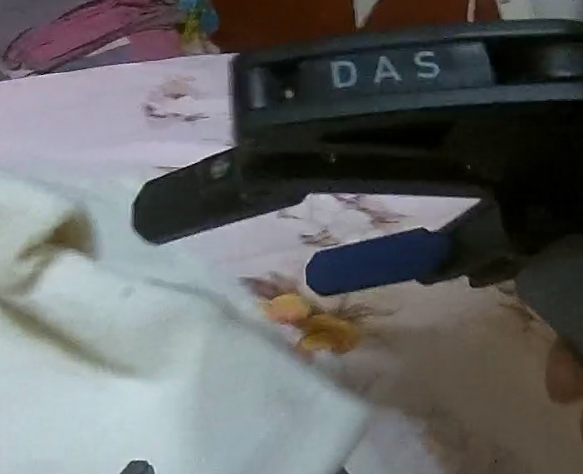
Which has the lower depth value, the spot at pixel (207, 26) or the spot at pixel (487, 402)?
The spot at pixel (487, 402)

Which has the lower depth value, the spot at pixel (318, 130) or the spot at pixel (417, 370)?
The spot at pixel (318, 130)

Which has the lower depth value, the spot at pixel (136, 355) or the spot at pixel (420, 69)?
The spot at pixel (420, 69)

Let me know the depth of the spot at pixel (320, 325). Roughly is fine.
About 0.29 meters

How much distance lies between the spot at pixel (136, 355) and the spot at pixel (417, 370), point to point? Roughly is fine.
About 0.15 meters

